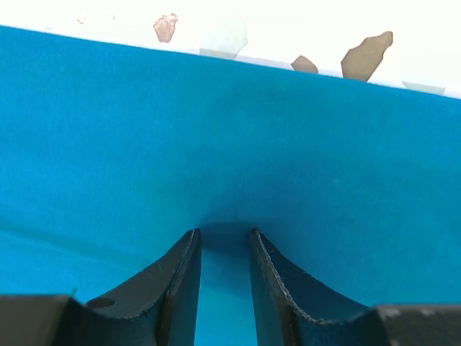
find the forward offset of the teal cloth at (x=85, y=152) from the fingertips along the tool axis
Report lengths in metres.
0.031 meters
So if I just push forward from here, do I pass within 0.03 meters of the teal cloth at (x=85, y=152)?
no
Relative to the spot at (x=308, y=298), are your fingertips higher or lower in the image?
higher
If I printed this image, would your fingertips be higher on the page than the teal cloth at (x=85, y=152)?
no
